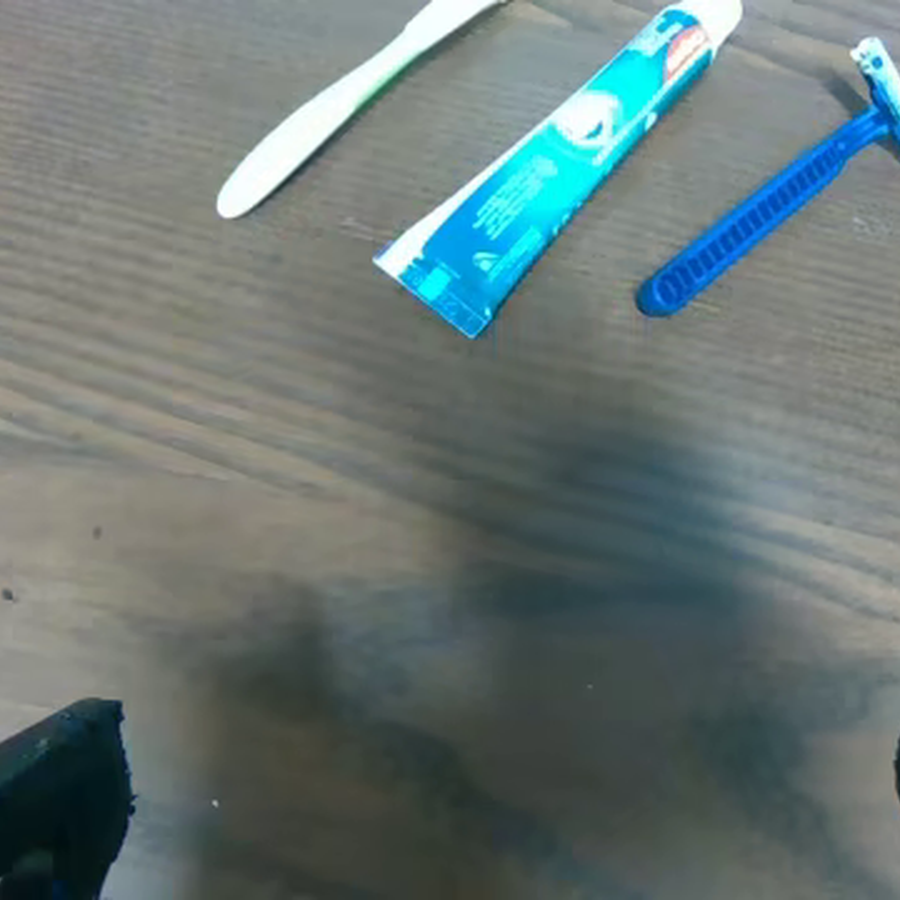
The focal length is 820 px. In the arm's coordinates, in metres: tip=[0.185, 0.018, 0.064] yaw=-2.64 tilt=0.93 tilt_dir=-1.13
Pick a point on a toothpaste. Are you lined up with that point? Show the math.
Toothpaste: pixel (556, 163)
Where the gripper would land if lowered straight down: (459, 788)
Gap right in the image ≈ 0.020 m
Gap up in the image ≈ 0.153 m
Image right, in the arm's axes = (cos(yaw), sin(yaw)) = (cos(-2.64), sin(-2.64)) = (-0.877, -0.481)
Image up, in the arm's axes = (-sin(yaw), cos(yaw)) = (0.481, -0.877)
Move = gap right · image right + gap up · image up = 0.020 · (-0.877, -0.481) + 0.153 · (0.481, -0.877) = (0.056, -0.144) m
Target = tip + move = (0.185, 0.018) + (0.056, -0.144) = (0.241, -0.126) m
Distance to move = √(0.056² + (-0.144)²) = 0.155 m
Lined up (within 0.02 m)? 0.155 ≥ 0.02, so no
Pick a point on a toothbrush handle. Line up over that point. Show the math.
Toothbrush handle: pixel (343, 113)
Where the gripper would land if lowered straight down: (459, 788)
Gap right in the image ≈ -0.039 m
Gap up in the image ≈ 0.175 m
Image right, in the arm's axes = (cos(yaw), sin(yaw)) = (cos(-2.64), sin(-2.64)) = (-0.877, -0.481)
Image up, in the arm's axes = (-sin(yaw), cos(yaw)) = (0.481, -0.877)
Move = gap right · image right + gap up · image up = -0.039 · (-0.877, -0.481) + 0.175 · (0.481, -0.877) = (0.118, -0.135) m
Target = tip + move = (0.185, 0.018) + (0.118, -0.135) = (0.303, -0.117) m
Distance to move = √(0.118² + (-0.135)²) = 0.179 m
Lined up to begin with (within 0.02 m)? 0.179 ≥ 0.02, so no
